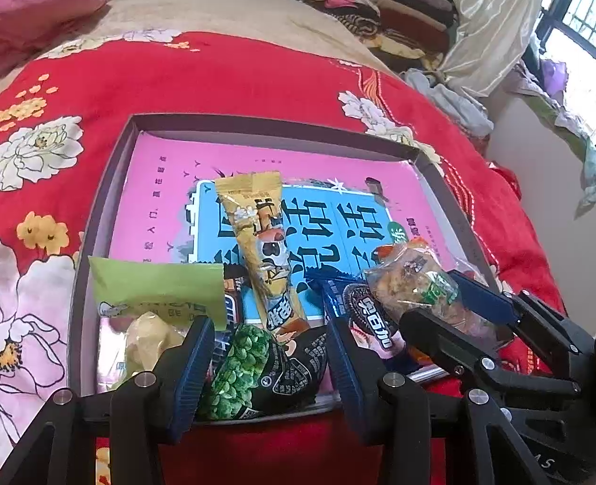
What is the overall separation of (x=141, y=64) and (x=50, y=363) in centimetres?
38.3

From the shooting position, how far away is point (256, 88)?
34.1 centimetres

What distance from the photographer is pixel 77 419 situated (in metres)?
0.051

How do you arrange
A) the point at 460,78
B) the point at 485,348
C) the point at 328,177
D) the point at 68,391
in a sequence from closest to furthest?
the point at 68,391 → the point at 485,348 → the point at 328,177 → the point at 460,78

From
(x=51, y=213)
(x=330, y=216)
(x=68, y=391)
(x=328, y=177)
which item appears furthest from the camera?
(x=328, y=177)

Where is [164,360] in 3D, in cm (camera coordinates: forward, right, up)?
(8.2, -4.3, -3.9)

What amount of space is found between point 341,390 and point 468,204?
31.1 cm

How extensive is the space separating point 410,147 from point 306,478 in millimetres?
315

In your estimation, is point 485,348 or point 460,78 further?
point 460,78

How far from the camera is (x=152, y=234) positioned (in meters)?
0.178

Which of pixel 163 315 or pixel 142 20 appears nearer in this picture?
pixel 163 315

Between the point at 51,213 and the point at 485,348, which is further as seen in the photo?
the point at 51,213

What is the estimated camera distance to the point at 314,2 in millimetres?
1245

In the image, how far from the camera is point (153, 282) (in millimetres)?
117

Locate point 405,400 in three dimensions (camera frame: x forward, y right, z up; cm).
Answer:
(6.8, 3.0, -4.3)

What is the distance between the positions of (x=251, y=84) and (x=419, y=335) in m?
0.356

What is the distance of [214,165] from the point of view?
231mm

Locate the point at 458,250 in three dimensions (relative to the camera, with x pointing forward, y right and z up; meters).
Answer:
(0.253, 0.156, -0.007)

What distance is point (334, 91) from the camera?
1.330 feet

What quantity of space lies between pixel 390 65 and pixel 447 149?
1.323 meters

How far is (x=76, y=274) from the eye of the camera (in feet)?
0.392

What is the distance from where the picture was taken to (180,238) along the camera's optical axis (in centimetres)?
18.5

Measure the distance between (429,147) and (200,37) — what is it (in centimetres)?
43.8
